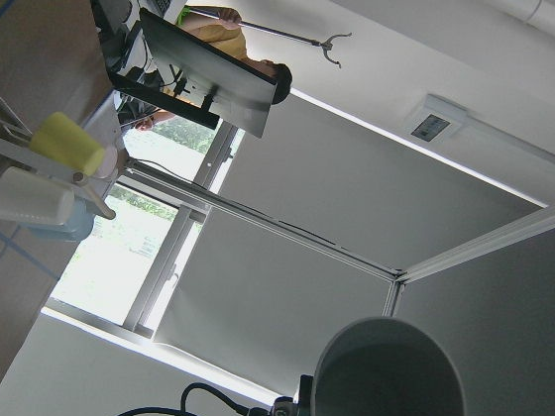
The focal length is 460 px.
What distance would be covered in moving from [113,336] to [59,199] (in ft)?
6.476

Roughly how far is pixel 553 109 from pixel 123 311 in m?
2.506

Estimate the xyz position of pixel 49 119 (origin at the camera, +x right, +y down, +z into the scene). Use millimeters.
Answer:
(-323, -125, 646)

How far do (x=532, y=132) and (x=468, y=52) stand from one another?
2.032 feet

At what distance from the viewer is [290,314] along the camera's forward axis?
2505 millimetres

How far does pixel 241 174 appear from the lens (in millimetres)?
2745

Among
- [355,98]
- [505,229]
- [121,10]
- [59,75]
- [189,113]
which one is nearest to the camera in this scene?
[59,75]

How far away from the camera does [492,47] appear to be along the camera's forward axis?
88.85 inches

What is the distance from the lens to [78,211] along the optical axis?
2.309ft

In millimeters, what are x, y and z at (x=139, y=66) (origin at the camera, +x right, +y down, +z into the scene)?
(-429, -438, 1424)

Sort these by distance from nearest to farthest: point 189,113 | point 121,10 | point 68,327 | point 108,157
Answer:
point 108,157
point 121,10
point 189,113
point 68,327

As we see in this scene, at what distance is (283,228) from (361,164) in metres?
1.584

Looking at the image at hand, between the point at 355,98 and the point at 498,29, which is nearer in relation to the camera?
the point at 498,29

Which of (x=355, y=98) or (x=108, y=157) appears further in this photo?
(x=355, y=98)

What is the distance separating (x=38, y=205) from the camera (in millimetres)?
619

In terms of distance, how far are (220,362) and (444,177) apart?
1.751 m

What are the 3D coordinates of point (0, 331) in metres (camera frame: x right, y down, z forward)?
(-0.611, 0.272, 1.004)

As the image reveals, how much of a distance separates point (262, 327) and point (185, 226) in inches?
30.55

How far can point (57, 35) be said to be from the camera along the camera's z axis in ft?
2.436

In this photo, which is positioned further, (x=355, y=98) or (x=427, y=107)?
(x=355, y=98)

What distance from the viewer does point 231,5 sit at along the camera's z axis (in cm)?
245.5

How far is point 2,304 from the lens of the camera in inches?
37.77

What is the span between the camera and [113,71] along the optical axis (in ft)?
3.868
